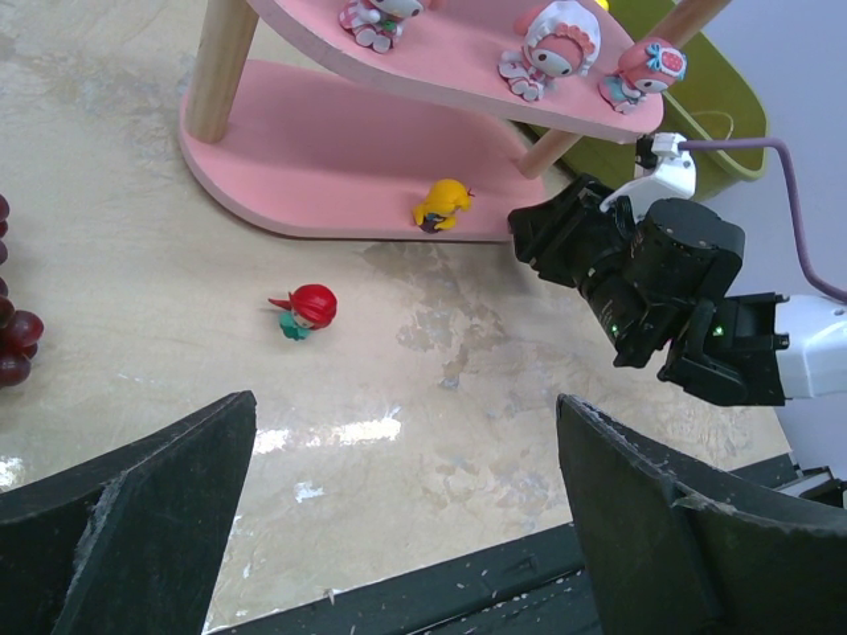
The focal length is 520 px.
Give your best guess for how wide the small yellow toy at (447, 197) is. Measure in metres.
0.031 m
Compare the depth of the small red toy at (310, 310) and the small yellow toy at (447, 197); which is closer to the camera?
the small red toy
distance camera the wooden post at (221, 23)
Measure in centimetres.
31.2 cm
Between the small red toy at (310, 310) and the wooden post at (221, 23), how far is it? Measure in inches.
7.4 in
